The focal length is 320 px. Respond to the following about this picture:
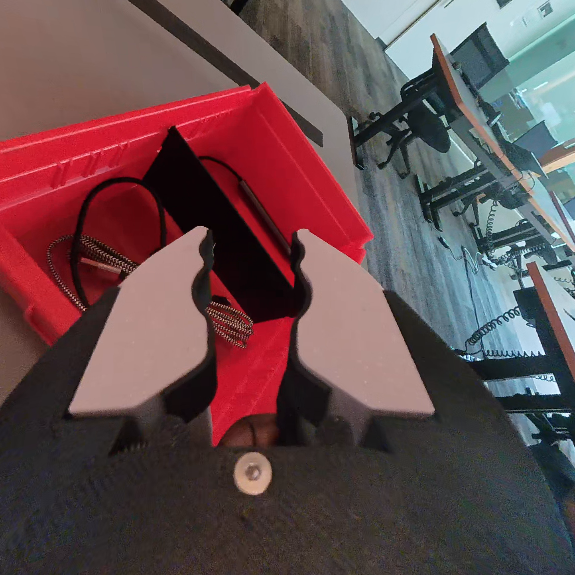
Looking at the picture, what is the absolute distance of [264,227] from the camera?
403 mm

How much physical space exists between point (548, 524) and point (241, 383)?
22.0cm

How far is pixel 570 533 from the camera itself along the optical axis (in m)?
1.435

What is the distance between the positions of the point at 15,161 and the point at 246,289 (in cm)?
20.5

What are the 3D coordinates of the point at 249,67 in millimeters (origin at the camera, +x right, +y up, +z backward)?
(-66, 377, -504)

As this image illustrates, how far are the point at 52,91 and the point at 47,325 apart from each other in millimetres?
231

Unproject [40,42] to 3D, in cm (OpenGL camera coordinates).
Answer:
(-23.6, 23.5, -25.8)

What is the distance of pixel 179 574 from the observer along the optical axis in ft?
0.143

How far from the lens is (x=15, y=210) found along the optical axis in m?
0.180

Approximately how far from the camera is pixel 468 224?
3.982m

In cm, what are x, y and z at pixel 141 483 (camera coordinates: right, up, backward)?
(-2.2, -2.9, -5.0)

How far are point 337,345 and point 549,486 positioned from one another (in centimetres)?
196.6

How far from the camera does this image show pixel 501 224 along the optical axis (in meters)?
4.169

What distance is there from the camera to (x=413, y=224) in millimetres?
2833

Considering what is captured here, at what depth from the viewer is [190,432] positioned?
0.737 ft

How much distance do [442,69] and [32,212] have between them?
257.4 centimetres

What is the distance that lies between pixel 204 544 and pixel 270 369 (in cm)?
21.2

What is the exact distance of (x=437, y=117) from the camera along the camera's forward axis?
261.2cm
